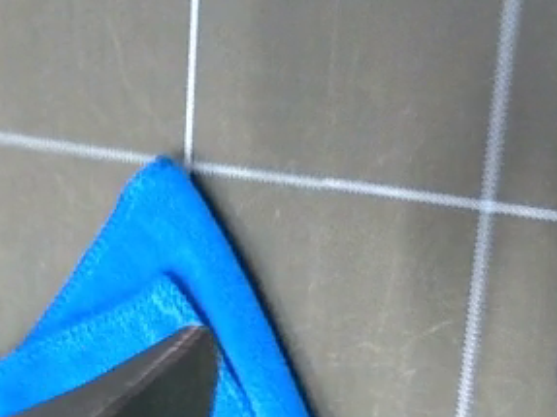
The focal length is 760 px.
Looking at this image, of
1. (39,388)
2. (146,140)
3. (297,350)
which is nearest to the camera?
(297,350)

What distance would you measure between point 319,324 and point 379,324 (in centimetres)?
2.2

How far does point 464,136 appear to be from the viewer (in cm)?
21.9

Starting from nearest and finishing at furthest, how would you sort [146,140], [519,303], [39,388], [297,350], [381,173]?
1. [519,303]
2. [381,173]
3. [297,350]
4. [146,140]
5. [39,388]

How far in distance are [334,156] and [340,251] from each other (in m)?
0.030

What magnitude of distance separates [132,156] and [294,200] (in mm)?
69

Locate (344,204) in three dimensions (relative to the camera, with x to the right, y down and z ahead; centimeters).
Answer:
(2.1, -0.1, 24.2)

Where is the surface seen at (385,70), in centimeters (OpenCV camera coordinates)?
(3.3, -4.2, 23.1)

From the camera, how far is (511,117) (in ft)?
0.692

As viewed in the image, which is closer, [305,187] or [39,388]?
[305,187]

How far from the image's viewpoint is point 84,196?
0.989ft

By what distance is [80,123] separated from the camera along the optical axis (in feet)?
0.981

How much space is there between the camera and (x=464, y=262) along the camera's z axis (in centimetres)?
22.2

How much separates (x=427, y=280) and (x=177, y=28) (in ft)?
0.400

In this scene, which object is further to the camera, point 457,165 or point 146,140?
point 146,140

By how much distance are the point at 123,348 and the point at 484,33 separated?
169 millimetres

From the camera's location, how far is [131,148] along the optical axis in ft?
0.941

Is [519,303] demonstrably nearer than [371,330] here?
Yes

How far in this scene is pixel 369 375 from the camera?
0.797 ft

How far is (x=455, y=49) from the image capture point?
0.218 m

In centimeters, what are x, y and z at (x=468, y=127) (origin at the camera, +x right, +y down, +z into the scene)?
(5.6, -2.4, 21.8)

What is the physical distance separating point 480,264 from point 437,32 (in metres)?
0.069

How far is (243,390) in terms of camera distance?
260 mm
